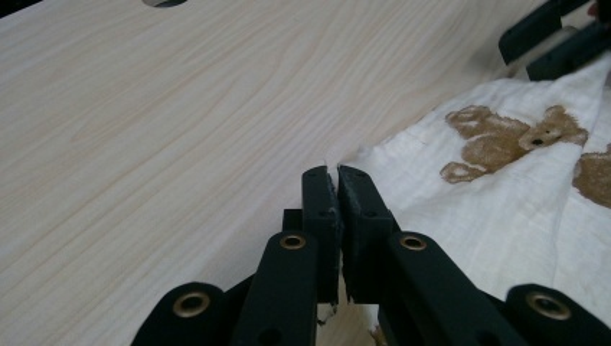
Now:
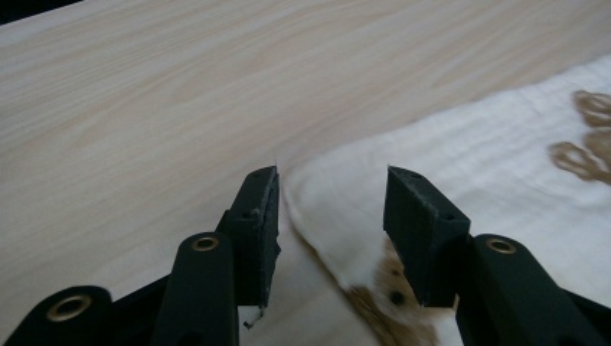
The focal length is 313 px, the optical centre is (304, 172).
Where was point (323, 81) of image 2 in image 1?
[106, 77]
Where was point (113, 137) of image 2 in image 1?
out of view
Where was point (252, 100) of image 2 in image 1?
[53, 100]
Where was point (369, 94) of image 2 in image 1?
[139, 77]
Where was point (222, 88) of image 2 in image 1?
[28, 98]
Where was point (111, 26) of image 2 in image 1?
out of view
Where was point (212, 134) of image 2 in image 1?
[21, 127]
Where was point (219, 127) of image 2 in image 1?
[27, 122]
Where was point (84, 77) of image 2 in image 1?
out of view
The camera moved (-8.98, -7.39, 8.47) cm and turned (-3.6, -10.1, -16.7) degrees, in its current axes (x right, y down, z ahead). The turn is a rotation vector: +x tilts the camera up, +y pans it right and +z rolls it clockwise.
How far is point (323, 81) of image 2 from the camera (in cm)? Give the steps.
In image 1: (106, 77)
Lens distortion: small
Without the rotation = (106, 77) rotated by (3.6, 10.1, 16.7) degrees = (207, 21)
Disparity in x = 207 - 323 = -116 px
Pixels from centre = 207 - 304 = -97 px
Depth = (focal length * move right - pixels from centre * move ahead) / disparity = (313 * (-8.98) - (-97) * 8.47) / (-116) = (-2810.74 - (-821.59)) / (-116) = -1989.15 / (-116) = 17.1 cm
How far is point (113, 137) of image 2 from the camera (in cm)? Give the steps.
In image 1: out of view, so can't triangulate
Depth by eye ≈ 14.9 cm
